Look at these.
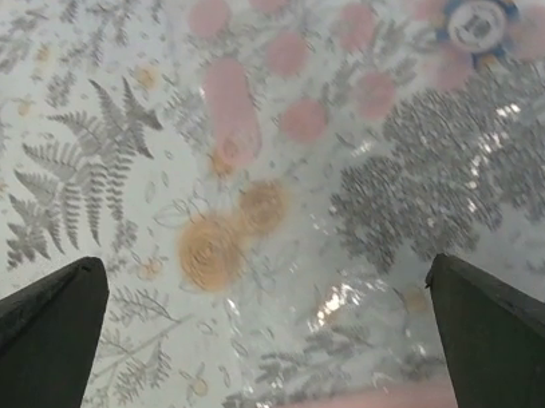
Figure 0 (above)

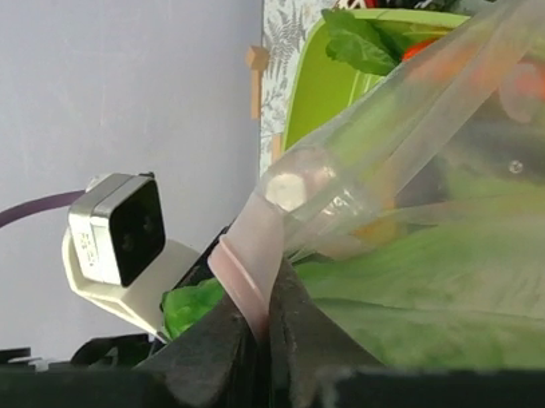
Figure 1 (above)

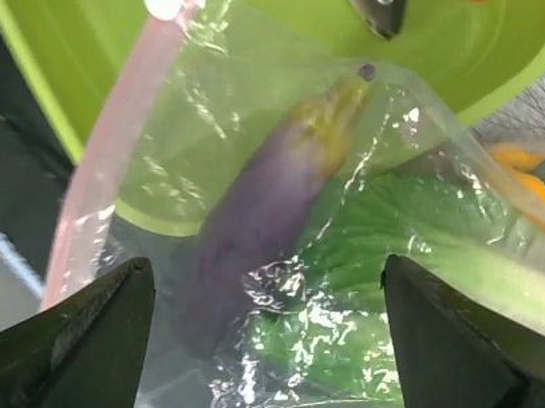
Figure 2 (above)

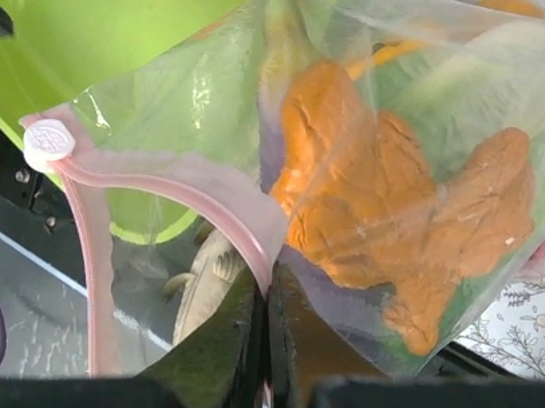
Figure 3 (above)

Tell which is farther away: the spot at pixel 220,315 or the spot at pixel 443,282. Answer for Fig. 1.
the spot at pixel 443,282
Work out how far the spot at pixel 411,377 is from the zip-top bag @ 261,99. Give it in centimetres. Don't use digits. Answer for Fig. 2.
fourteen centimetres
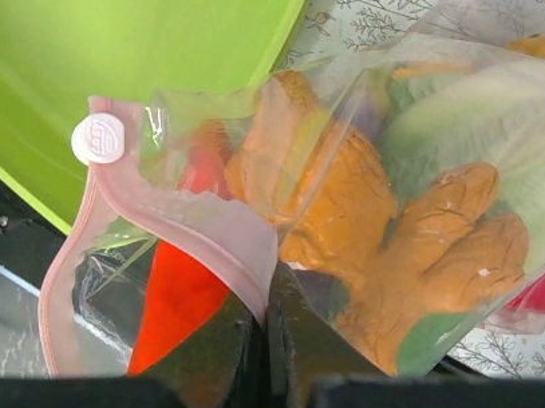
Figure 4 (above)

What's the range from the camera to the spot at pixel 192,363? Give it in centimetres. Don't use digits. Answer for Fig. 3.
eight centimetres
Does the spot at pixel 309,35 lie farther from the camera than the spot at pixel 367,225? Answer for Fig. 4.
yep
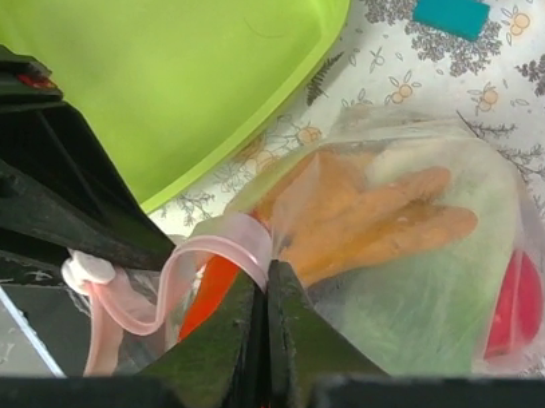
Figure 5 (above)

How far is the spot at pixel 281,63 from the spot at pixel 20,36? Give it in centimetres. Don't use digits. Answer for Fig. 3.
forty-five centimetres
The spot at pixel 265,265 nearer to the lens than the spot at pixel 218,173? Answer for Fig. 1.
yep
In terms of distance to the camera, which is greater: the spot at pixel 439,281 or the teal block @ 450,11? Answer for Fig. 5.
the teal block @ 450,11
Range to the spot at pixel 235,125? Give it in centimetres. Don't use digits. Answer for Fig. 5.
forty-seven centimetres
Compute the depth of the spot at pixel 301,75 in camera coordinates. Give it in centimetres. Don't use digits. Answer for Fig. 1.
sixty centimetres
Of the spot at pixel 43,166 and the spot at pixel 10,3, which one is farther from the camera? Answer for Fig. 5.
the spot at pixel 10,3
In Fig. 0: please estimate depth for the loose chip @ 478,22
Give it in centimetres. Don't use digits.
twenty-nine centimetres
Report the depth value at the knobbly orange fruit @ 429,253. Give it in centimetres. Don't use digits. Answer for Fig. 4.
twenty-three centimetres
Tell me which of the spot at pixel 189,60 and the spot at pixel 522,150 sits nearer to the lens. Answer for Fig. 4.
the spot at pixel 522,150
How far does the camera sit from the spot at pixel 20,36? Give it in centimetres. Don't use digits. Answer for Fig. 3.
fifty-six centimetres
